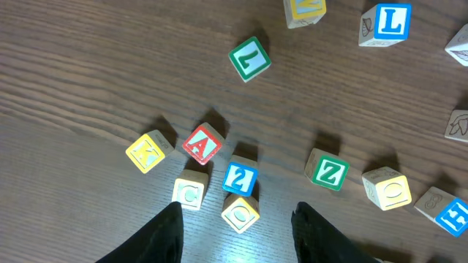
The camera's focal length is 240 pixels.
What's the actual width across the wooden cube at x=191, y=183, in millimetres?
31 mm
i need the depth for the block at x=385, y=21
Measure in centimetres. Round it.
Roughly 21 cm.
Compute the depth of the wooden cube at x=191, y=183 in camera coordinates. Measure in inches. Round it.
The camera is 9 in from the wooden cube at x=191, y=183.
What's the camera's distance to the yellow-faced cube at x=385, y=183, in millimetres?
The camera is 228 mm from the yellow-faced cube at x=385, y=183.
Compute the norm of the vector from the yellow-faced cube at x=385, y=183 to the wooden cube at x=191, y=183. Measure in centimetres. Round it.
It's about 19 cm.
